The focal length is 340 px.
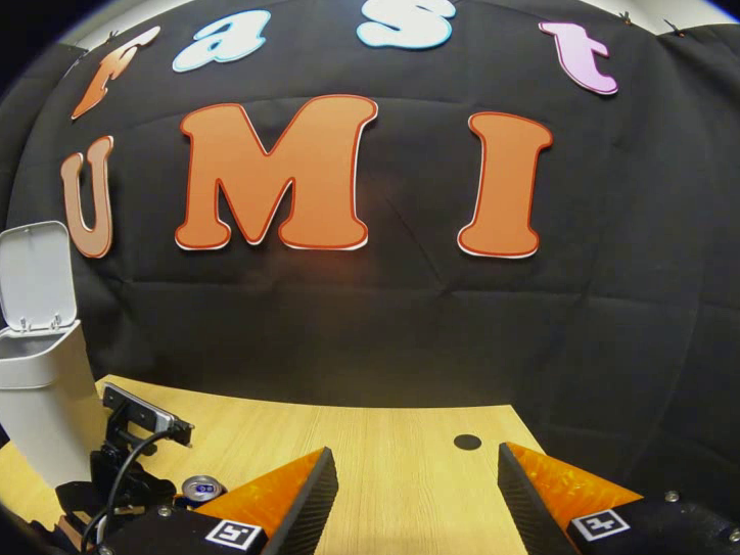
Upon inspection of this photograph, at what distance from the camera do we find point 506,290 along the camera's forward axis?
0.575 m

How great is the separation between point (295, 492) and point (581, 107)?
0.790m

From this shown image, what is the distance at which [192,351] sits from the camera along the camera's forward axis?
607 mm

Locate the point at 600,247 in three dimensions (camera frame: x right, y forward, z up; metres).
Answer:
(0.471, 0.553, 0.083)

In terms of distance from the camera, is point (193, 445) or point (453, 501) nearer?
point (453, 501)

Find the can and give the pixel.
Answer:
(201,489)

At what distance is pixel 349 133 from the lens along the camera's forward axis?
0.502 meters

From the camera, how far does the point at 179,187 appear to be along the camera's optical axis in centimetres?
52.2

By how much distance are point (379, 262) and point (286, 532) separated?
507mm

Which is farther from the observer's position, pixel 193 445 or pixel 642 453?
pixel 642 453

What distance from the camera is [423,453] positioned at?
497 mm

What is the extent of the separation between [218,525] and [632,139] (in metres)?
0.892

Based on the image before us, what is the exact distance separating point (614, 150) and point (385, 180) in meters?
0.508

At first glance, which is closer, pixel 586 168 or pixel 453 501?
pixel 453 501

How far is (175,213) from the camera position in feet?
1.749

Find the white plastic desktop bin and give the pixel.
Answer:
(40,398)

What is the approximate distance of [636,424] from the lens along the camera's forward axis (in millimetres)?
574

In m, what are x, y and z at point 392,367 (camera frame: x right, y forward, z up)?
(0.043, 0.614, -0.199)

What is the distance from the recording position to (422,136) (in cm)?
50.8
